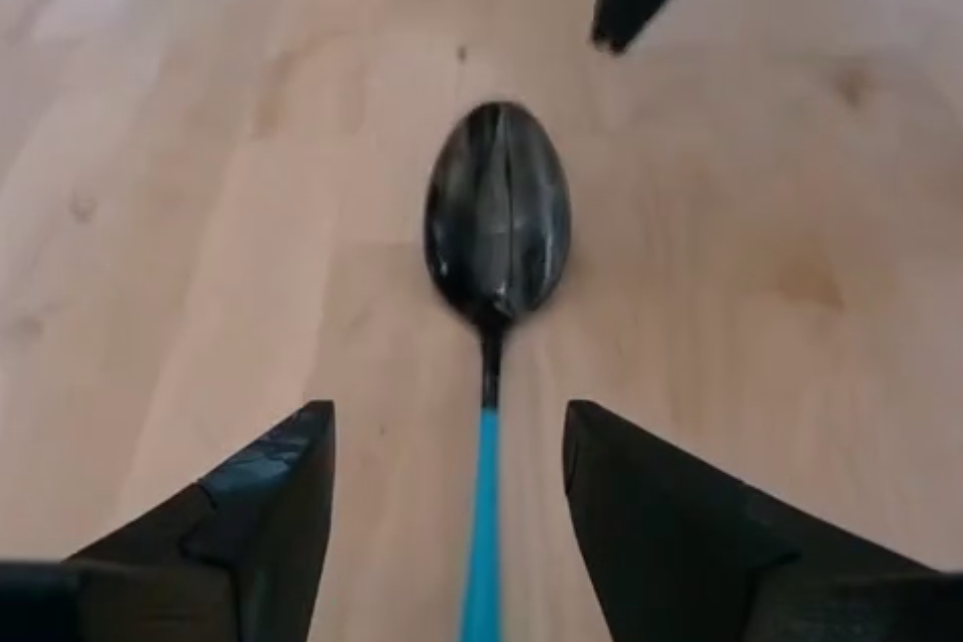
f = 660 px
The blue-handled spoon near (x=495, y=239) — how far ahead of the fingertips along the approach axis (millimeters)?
80 mm

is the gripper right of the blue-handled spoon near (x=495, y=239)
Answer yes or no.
no

